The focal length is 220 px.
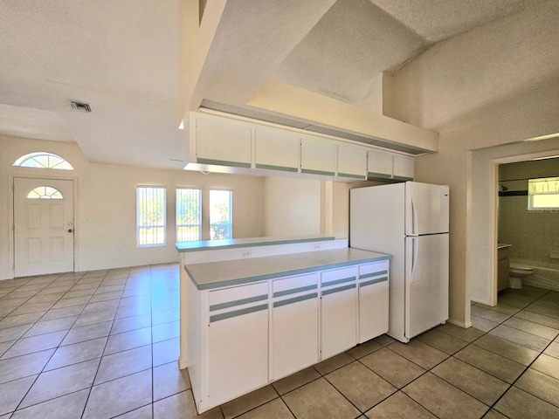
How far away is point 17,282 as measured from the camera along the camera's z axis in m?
4.21

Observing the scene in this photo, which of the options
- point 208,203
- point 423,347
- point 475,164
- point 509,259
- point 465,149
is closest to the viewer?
point 423,347

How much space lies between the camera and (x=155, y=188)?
5.70m

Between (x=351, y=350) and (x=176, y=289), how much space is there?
122 inches

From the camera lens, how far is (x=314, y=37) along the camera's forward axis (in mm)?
2496

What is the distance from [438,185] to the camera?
2.77 meters

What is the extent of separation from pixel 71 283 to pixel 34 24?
4413 mm

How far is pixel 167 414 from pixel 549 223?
6406 mm

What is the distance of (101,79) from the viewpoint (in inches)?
80.2

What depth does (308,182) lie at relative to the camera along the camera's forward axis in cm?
460

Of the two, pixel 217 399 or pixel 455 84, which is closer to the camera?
pixel 217 399

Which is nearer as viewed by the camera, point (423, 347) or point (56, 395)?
point (56, 395)

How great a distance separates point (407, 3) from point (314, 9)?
188 cm

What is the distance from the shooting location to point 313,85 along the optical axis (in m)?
3.34

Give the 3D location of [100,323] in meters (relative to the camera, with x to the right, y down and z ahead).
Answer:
(-2.24, 1.43, 2.81)

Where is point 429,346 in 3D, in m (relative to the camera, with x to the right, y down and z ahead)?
(1.58, 1.45, 2.35)

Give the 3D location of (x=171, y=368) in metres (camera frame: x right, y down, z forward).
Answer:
(-0.98, 1.46, 2.04)

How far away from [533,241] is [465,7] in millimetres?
4503

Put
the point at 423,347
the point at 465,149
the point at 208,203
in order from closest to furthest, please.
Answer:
the point at 423,347 → the point at 465,149 → the point at 208,203

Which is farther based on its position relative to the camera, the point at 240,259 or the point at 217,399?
the point at 240,259

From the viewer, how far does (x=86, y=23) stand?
1543mm

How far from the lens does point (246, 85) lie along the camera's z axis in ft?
5.01

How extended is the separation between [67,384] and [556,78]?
5.13 metres
